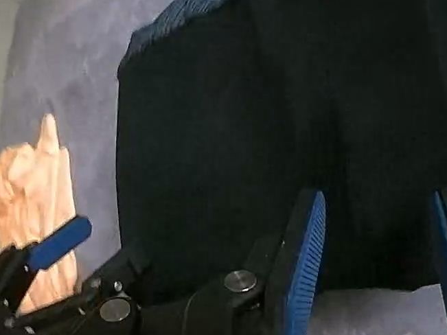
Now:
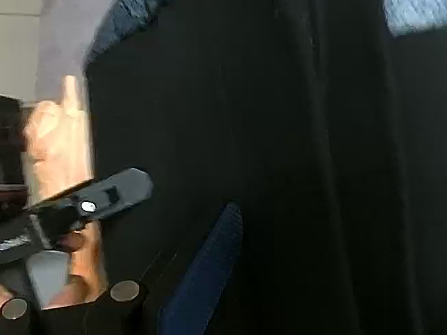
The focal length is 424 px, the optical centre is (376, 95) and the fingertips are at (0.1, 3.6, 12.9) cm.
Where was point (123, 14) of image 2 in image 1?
[198, 0]
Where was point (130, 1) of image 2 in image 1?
out of view
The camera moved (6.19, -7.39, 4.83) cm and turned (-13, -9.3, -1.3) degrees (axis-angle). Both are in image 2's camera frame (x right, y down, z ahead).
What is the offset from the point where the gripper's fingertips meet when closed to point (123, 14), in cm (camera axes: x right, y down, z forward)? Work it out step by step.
Same point in image 1: (198, 0)
Lens distortion: too large to triangulate
Estimated depth ≈ 19.5 cm
Right of the camera ≈ -13.5 cm
Down from the camera ≈ -4.3 cm
From the fingertips = (right, down, depth) − fingertips = (-13.5, -4.3, 19.5) − (0.1, 3.6, 12.9) = (-13.6, -7.9, 6.6) cm
Between the fingers? no
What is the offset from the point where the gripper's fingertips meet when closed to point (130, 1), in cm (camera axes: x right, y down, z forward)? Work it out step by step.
Same point in image 1: out of view, so can't triangulate
Estimated depth ≈ 18.6 cm
Right of the camera ≈ -12.5 cm
Down from the camera ≈ -4.8 cm
From the fingertips = (right, down, depth) − fingertips = (-12.5, -4.8, 18.6) − (0.1, 3.6, 12.9) = (-12.6, -8.4, 5.7) cm
Between the fingers? no
